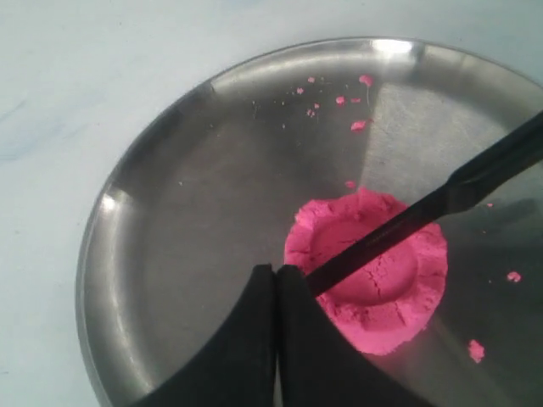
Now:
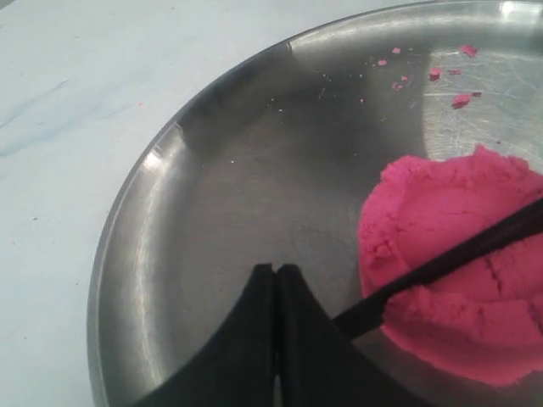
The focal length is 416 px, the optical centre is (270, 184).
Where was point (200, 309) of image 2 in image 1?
[166, 308]
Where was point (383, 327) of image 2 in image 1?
hidden
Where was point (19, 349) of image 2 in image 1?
[22, 345]
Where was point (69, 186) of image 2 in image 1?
[45, 204]
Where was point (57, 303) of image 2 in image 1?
[48, 306]
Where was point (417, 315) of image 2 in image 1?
hidden
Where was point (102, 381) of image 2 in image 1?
[95, 368]
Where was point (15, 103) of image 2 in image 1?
out of view
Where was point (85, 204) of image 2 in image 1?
[62, 221]
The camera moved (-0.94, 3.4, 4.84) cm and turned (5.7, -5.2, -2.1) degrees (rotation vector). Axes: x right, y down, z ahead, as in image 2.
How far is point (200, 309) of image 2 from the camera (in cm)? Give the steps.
Match in image 1: (166, 308)
Lens distortion: small
Without the rotation = (166, 308) rotated by (-5.7, 5.2, 2.1) degrees = (197, 348)
Disparity in y = 348 − 309 = 39 px
Pixels from centre = 348 − 184 = 164 px
Depth = (focal length × move down − pixels from centre × move ahead) ÷ disparity = (416 × 3.4 − 164 × 4.84) ÷ 39 = (1414.4 − 793.76) ÷ 39 = 620.64 ÷ 39 = 15.9 cm
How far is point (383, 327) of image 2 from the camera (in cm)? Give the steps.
Match in image 1: hidden, so can't triangulate
Depth by eye ≈ 13.2 cm
